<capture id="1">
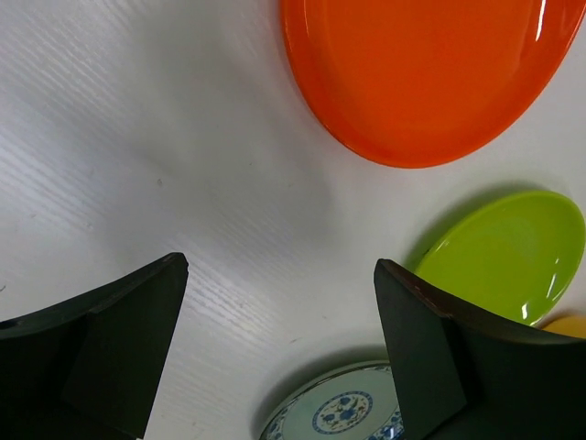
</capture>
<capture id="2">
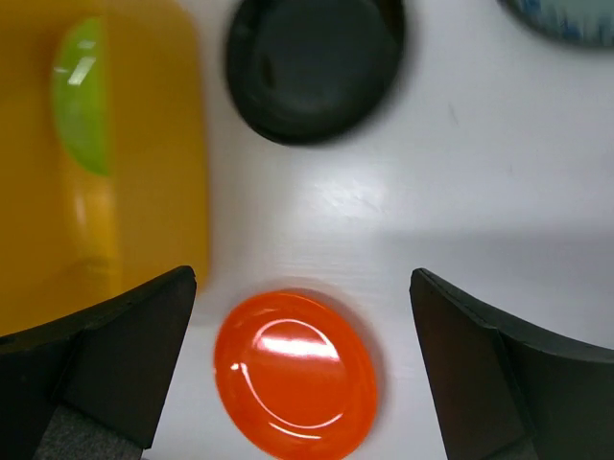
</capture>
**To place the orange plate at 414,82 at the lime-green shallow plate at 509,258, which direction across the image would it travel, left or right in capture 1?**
right

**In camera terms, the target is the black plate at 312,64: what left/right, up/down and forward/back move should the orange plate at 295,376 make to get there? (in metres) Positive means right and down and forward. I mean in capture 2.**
(+0.015, -0.254, -0.031)

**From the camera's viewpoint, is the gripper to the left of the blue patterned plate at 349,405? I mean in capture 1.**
Yes

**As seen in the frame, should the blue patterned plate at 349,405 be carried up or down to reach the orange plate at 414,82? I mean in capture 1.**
up

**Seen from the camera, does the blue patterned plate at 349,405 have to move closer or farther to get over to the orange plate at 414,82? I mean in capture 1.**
closer

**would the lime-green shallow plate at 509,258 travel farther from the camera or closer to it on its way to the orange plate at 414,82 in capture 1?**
closer

